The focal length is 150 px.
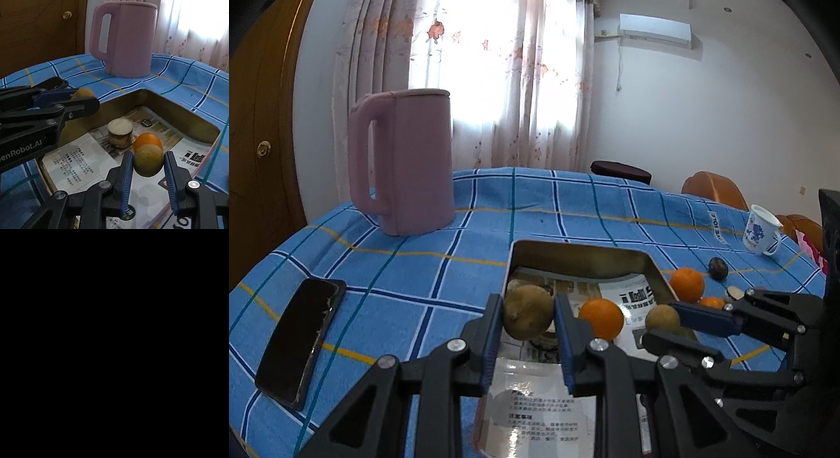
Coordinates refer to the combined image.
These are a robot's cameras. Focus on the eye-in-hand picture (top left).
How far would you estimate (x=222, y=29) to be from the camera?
892mm

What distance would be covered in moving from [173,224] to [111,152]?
116 millimetres

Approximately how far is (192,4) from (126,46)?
36.04 inches

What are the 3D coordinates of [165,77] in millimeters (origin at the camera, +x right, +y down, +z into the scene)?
(143, -106, 404)

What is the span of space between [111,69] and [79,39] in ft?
2.415

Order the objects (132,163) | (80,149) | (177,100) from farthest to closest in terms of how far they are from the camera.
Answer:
1. (177,100)
2. (80,149)
3. (132,163)

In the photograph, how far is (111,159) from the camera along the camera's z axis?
0.600 feet

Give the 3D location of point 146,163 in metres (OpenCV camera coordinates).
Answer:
(0.023, 0.036, 0.106)

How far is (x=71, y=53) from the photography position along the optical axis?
100.8cm

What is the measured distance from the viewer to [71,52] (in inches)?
39.45

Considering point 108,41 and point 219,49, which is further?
point 219,49

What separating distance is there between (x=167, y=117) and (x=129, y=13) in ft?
0.912

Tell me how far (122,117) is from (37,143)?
184mm

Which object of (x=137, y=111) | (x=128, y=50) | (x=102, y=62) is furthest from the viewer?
(x=102, y=62)

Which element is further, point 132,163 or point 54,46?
point 54,46

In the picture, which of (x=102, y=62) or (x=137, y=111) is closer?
(x=137, y=111)

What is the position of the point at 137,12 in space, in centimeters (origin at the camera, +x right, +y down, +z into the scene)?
(4.3, -25.6, 31.1)

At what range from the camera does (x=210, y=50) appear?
1.012m

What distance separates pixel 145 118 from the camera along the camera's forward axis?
24.9 centimetres

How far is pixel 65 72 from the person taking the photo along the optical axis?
40.9cm

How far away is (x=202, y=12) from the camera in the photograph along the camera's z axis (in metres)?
0.819

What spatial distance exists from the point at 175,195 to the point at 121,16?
389mm

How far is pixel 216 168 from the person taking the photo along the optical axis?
0.159 meters
